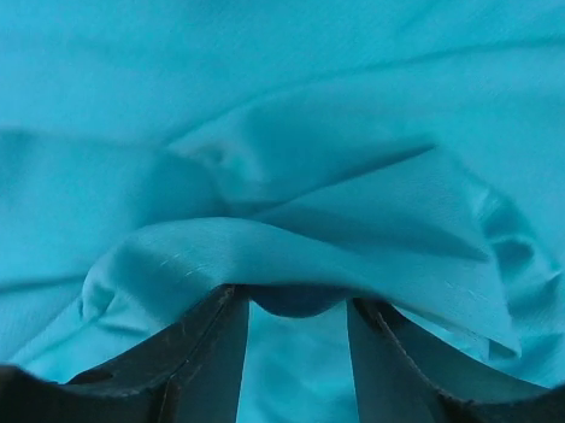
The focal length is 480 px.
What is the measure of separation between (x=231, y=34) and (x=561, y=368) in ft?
0.510

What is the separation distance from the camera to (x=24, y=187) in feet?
0.506

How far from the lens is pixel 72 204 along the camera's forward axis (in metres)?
0.157

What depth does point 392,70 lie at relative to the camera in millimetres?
133

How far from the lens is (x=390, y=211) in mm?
139

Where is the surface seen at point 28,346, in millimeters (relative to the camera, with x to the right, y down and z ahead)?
(-87, 46, 163)

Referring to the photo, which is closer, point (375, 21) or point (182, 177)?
point (375, 21)

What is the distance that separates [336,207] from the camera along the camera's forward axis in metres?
0.143

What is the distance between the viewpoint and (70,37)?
0.411 ft

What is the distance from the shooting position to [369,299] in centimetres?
12.3

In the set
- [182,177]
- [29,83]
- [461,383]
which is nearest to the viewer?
[461,383]

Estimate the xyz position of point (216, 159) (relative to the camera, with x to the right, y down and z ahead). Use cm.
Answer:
(-2.0, -1.5, 14.4)

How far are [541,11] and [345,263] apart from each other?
0.287 ft

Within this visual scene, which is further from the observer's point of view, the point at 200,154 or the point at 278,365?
the point at 278,365

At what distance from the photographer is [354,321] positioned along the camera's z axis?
12.8 centimetres

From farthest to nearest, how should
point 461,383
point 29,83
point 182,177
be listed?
point 182,177
point 29,83
point 461,383

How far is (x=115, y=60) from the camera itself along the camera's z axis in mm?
127

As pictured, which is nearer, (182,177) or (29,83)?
(29,83)

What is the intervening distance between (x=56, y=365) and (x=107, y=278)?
41mm

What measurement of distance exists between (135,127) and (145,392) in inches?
3.61

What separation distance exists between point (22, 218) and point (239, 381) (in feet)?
0.301

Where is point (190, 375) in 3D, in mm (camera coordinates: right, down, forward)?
(-15, 26, 76)

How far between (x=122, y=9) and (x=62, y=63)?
0.84 inches
